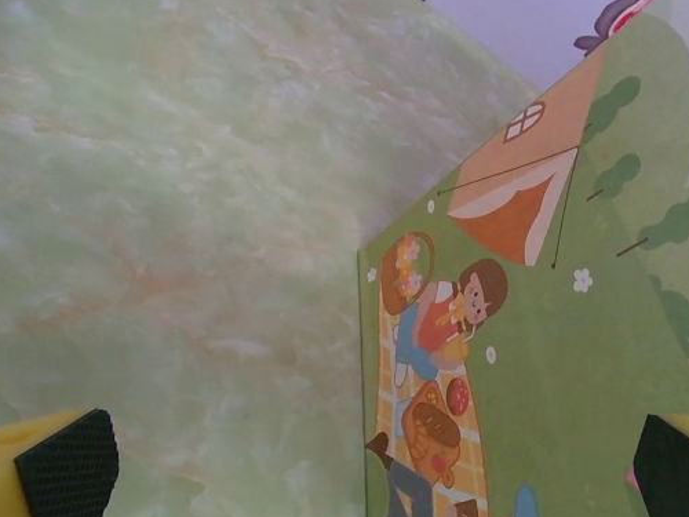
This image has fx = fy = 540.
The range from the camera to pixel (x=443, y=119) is 44.9 centimeters.
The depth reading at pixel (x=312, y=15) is 41.6 centimeters.
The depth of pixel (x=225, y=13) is 36.1 centimeters.
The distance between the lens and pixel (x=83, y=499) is 8.9 centimeters.
